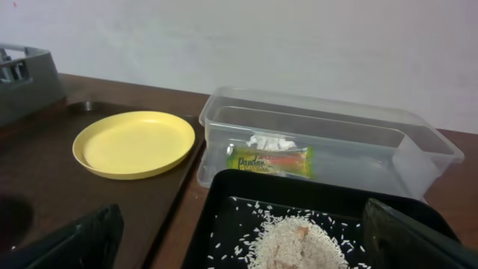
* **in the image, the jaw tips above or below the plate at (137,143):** below
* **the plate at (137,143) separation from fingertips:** 0.353 metres
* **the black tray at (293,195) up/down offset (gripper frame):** down by 0.127 metres
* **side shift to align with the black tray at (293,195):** right by 0.070 metres
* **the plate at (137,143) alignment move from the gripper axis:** left by 0.169 metres, down by 0.112 metres
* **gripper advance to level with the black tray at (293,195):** 0.175 metres
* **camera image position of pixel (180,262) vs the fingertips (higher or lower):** lower
